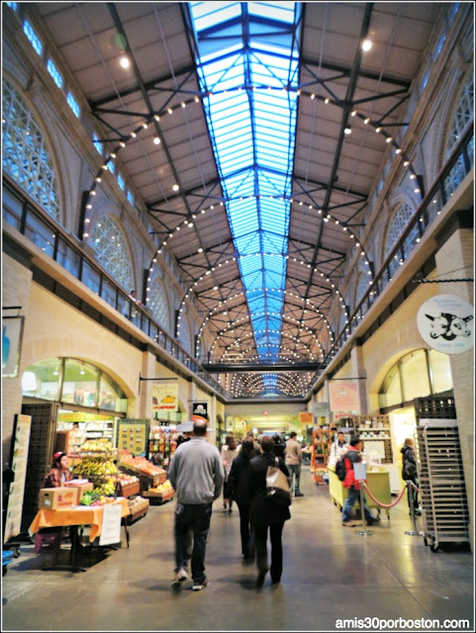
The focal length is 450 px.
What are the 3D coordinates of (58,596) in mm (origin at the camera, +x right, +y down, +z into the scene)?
(-1904, 2983, 4805)

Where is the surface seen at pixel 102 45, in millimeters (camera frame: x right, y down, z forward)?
(-3706, -7425, 12352)

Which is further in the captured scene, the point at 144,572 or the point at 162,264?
the point at 162,264

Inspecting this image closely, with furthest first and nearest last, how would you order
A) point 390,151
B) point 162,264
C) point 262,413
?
point 262,413, point 162,264, point 390,151

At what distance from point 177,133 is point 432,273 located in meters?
11.1

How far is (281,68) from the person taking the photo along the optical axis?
1498 centimetres

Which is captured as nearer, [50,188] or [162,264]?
[50,188]

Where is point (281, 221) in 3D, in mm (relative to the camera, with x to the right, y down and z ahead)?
(2400, -5263, 24906)

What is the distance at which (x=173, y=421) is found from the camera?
2409cm

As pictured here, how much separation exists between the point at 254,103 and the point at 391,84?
526cm

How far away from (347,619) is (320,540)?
351 centimetres

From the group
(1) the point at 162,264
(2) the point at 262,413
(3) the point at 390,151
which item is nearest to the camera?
(3) the point at 390,151

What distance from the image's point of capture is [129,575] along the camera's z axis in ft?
18.4

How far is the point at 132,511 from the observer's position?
30.1 ft

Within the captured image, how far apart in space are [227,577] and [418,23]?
13253 mm

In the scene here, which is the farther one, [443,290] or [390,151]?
[390,151]

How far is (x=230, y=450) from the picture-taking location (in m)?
11.3

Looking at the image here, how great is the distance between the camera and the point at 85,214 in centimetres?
1366

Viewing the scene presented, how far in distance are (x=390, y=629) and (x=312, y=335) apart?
127 ft

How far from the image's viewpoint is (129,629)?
12.9 ft

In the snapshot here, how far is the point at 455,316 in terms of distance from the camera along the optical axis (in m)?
6.32

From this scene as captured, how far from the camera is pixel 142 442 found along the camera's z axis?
14516mm

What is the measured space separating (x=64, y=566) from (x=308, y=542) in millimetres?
3687
